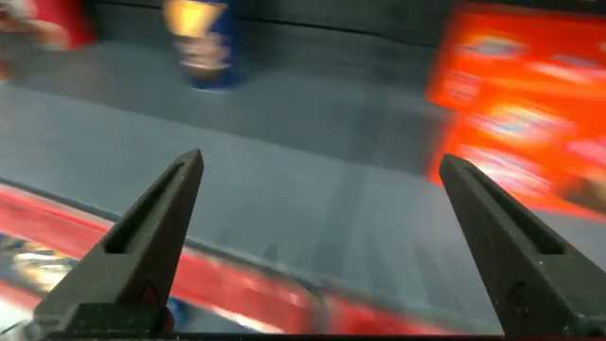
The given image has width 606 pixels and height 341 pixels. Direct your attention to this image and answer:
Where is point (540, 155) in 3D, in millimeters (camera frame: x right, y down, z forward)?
(178, -10, 231)

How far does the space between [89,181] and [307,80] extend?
263mm

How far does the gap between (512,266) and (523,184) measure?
0.689 ft

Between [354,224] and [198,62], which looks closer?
[354,224]

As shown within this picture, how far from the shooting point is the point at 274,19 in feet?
1.27

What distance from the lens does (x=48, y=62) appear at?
44.3 cm

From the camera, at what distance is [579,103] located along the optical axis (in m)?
0.20

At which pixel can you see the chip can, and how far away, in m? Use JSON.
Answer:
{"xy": [204, 47], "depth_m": 0.337}

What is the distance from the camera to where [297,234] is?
0.23 metres

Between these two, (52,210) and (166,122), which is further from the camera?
(166,122)

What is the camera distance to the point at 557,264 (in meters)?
0.07

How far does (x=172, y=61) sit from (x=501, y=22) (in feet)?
1.31

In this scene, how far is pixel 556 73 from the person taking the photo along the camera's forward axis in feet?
0.67

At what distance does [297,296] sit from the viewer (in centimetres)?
21.0

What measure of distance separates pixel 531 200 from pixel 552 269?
227 mm

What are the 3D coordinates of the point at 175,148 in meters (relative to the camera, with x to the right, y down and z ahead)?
(-0.124, -0.020, 0.304)

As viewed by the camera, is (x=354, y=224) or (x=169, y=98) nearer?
(x=354, y=224)

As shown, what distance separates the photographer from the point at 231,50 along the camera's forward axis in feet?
1.16
